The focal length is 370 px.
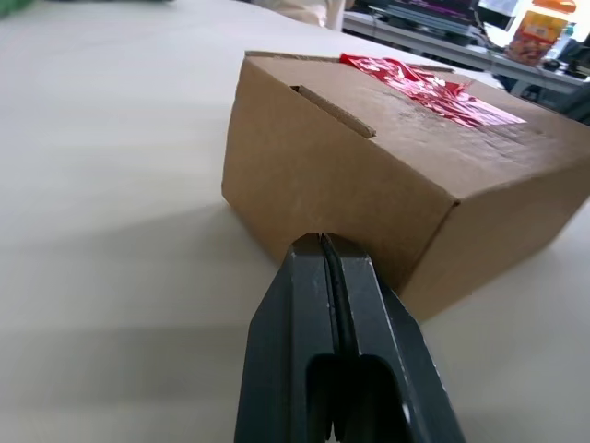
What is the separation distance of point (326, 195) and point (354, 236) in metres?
0.015

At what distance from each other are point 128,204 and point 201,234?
2.9 cm

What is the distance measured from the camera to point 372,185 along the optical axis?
0.087m

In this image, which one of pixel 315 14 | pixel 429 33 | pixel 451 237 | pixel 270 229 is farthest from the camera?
pixel 429 33

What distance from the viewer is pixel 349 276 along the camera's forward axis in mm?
69

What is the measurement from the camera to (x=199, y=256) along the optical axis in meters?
0.112

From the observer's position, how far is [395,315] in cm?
6.5

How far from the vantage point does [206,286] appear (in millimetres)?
103

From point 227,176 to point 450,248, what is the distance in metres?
0.086

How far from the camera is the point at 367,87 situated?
12.5 centimetres

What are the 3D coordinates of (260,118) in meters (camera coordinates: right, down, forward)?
(-0.011, -0.033, 0.117)

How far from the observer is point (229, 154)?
0.138 meters

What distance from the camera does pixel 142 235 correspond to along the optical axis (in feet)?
0.376

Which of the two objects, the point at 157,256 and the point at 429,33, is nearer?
the point at 157,256

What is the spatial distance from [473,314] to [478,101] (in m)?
0.096

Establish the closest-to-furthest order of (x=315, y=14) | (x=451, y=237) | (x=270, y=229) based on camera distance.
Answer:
1. (x=451, y=237)
2. (x=270, y=229)
3. (x=315, y=14)

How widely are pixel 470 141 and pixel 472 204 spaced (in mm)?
41

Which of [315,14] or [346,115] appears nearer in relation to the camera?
[346,115]

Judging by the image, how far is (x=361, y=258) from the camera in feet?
0.245

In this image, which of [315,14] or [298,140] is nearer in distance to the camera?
[298,140]

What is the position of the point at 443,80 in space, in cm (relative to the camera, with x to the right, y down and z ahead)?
(7.1, -6.7, 17.1)

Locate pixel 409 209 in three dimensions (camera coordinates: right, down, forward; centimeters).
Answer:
(2.5, -0.3, 8.0)

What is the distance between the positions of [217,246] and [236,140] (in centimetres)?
4.0
